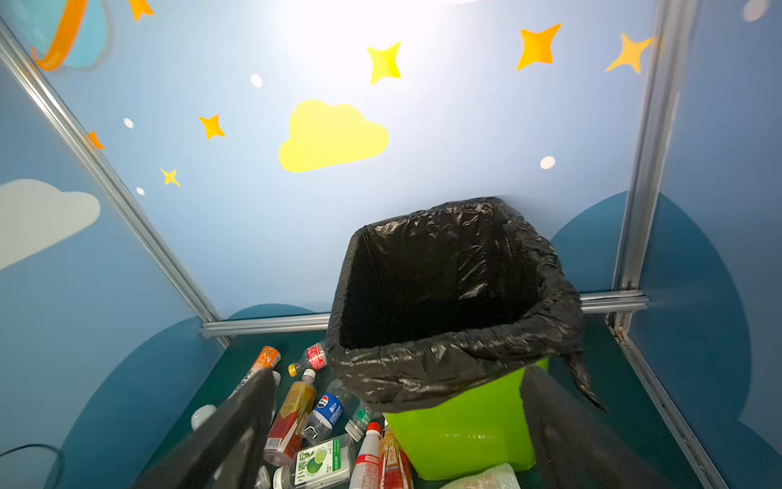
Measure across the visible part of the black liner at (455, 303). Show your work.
Actual size ≈ 30.0 cm
Opposite edges: (331, 307), (580, 301)
Apparent size = sqrt((580 - 331)^2 + (307 - 301)^2) = 249 px
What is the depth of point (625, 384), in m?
0.545
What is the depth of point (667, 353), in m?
0.532
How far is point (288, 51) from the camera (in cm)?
49.6
